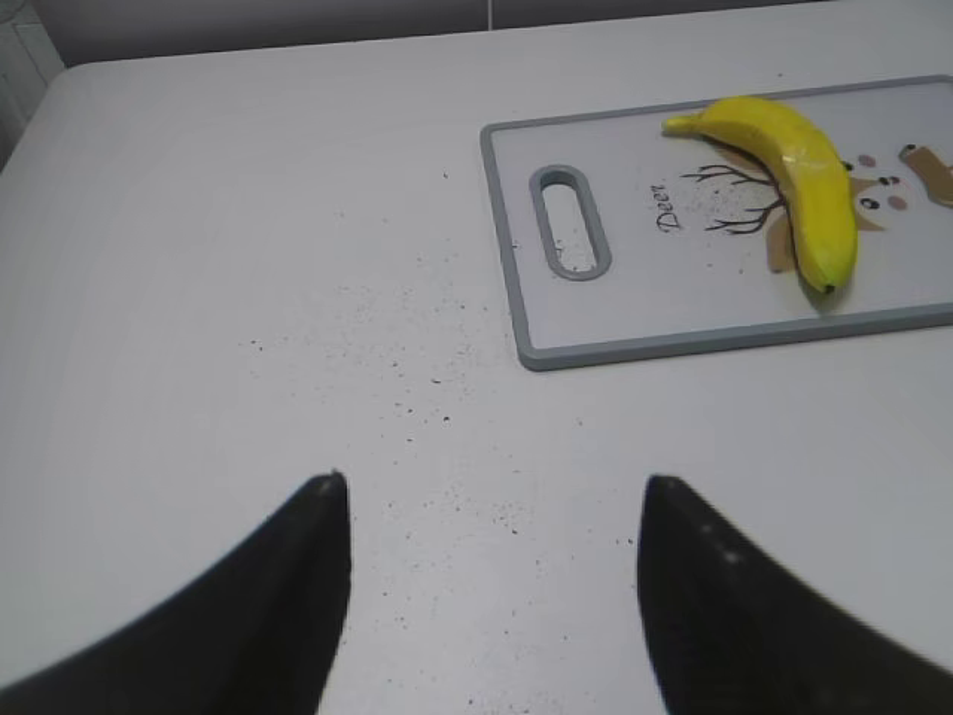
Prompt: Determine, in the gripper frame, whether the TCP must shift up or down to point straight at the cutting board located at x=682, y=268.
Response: down

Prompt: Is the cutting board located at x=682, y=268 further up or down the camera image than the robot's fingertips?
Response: up

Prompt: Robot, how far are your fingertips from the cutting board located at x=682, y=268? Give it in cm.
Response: 35.6 centimetres

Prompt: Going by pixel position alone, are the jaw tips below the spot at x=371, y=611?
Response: no

